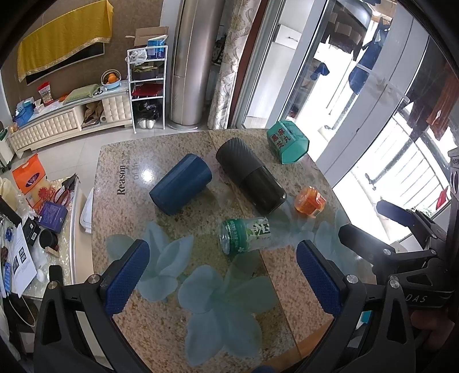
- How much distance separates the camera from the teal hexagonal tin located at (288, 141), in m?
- Close to 0.43 metres.
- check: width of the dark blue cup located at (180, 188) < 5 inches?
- yes
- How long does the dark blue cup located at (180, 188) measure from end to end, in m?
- Best guess, 0.12 metres.
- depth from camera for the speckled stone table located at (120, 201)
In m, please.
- 0.33 metres or so.
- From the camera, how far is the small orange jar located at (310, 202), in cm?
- I'd estimate 36 centimetres.
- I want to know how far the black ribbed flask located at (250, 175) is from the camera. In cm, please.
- Depth: 35 centimetres.
